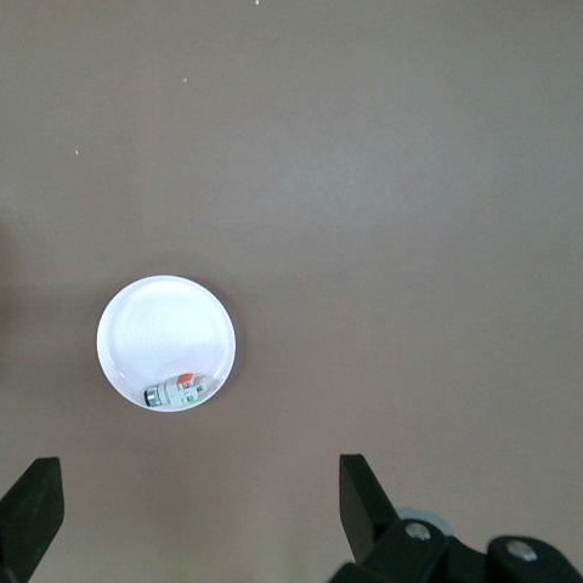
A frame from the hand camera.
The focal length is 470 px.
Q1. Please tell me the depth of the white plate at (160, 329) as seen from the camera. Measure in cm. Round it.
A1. 63 centimetres

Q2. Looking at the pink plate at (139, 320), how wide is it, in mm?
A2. 186 millimetres

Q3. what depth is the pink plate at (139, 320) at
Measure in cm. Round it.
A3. 63 centimetres

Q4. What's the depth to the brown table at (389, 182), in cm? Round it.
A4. 60 centimetres

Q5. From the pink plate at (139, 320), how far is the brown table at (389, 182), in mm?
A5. 373 millimetres

